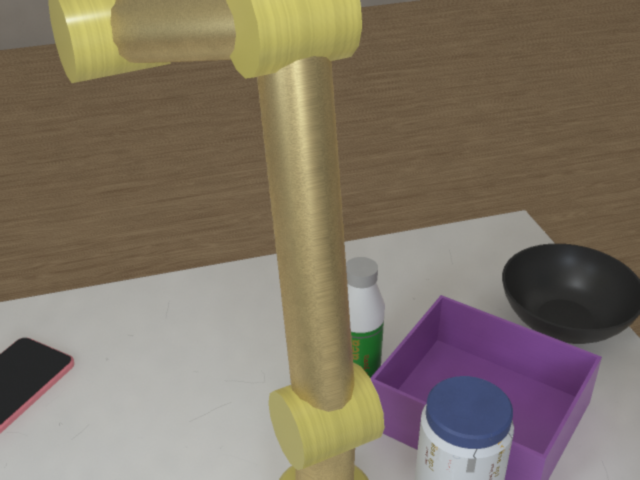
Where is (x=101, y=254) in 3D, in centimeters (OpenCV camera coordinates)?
(-61.7, 4.1, 248.6)

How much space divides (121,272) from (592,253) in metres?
1.671

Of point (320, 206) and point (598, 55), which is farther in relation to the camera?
point (598, 55)

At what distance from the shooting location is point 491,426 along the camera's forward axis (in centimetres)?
66.4

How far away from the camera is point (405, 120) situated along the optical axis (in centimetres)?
315.5

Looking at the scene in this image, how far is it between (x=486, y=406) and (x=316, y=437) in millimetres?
139

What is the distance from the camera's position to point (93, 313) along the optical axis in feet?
3.156

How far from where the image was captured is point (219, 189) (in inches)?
109.04

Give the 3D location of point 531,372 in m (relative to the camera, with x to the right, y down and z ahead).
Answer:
(0.211, 0.132, 0.878)

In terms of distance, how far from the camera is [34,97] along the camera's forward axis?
3.278 m

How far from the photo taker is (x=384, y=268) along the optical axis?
3.387 ft

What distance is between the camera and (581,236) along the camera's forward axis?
257.8 centimetres

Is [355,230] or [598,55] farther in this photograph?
[598,55]

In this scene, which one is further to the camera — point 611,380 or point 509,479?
point 611,380

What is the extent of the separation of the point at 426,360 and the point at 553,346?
0.130 metres

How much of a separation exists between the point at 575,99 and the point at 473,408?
9.291 ft

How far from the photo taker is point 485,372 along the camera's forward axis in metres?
0.888
